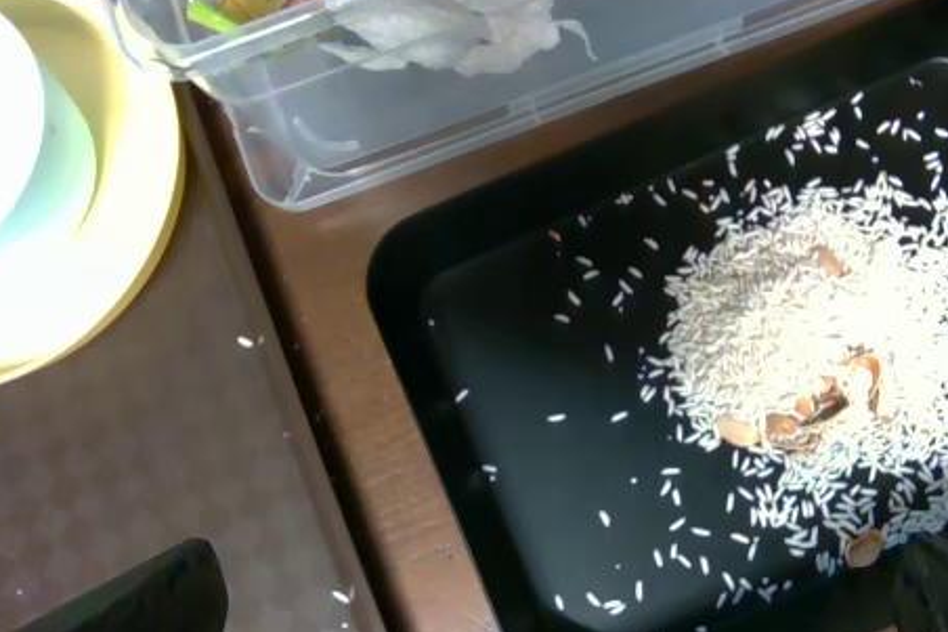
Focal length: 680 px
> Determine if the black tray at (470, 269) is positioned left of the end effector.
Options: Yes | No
Yes
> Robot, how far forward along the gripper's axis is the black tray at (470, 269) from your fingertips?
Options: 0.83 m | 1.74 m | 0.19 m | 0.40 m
0.19 m
